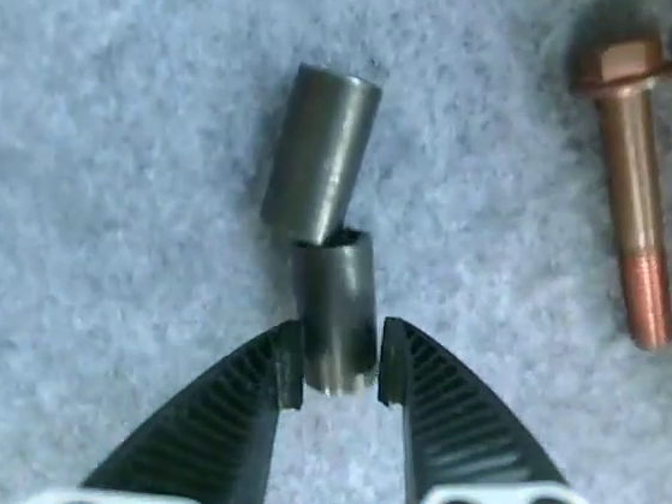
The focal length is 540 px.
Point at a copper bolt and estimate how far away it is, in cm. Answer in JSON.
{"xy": [622, 72], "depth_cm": 12.1}
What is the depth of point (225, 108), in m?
0.12
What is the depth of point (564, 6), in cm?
12.5
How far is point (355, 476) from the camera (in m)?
0.15
